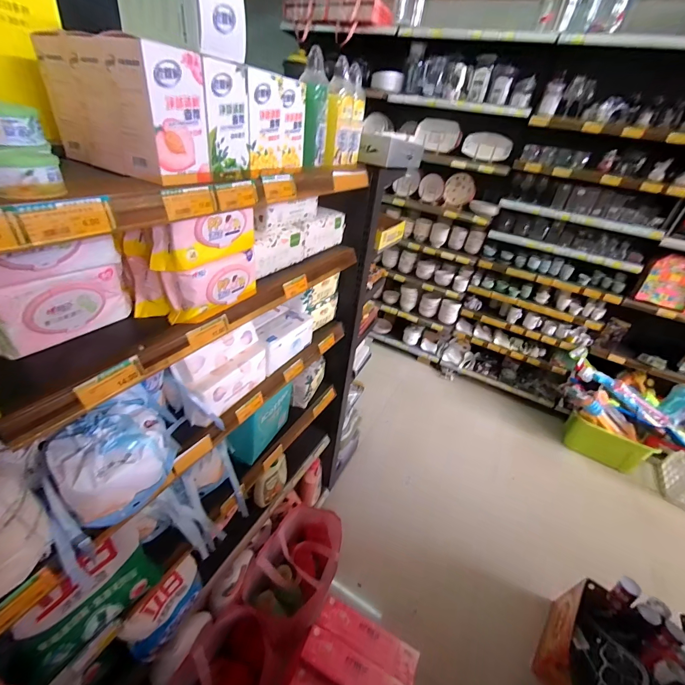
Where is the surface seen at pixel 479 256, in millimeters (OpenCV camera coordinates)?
(940, -590, 2281)

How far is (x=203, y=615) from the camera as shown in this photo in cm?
100.7

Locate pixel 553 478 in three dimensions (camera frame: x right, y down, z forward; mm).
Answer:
(1419, 913, 2240)

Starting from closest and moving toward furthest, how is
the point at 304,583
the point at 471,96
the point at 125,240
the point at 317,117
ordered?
1. the point at 125,240
2. the point at 317,117
3. the point at 304,583
4. the point at 471,96

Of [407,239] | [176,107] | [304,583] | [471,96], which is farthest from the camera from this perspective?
[407,239]

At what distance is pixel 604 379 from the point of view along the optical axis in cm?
201.5

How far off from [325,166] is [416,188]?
1730 millimetres

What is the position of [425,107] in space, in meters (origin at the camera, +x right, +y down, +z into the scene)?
(0.526, -1.479, 2.095)

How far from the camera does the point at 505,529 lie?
7.256 ft

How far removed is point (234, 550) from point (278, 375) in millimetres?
622

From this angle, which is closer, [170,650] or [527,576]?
[170,650]

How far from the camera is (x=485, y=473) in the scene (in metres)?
2.430

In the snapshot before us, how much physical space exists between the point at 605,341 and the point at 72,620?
2720 millimetres

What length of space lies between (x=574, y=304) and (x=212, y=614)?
97.33 inches

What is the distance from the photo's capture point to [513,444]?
245.0 cm

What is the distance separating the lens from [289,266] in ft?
2.748

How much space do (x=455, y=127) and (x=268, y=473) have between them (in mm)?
2209

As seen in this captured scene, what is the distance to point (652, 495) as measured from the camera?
205.5cm

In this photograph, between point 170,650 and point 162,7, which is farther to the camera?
point 170,650

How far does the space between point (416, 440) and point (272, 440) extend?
1.733 meters

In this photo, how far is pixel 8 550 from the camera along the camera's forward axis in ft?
1.439

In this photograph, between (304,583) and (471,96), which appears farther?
(471,96)

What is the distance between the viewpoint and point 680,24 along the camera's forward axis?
5.380 ft
